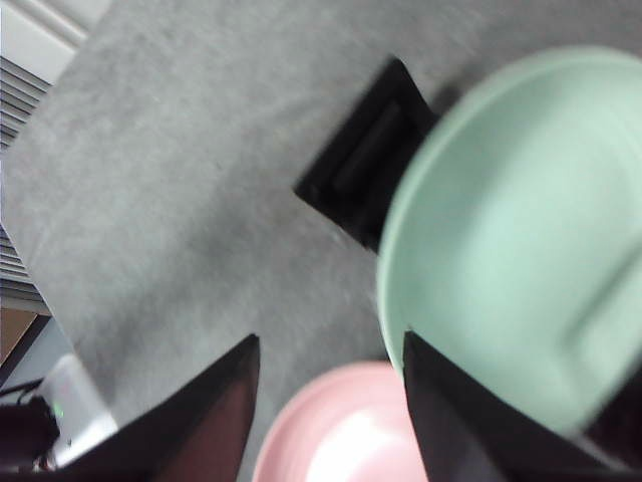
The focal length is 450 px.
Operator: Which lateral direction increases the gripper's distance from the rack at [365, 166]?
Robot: left
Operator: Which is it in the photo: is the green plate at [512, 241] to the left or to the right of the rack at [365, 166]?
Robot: right
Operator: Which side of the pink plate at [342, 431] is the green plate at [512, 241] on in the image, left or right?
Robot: right
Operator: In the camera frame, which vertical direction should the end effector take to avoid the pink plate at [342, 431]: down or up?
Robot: up
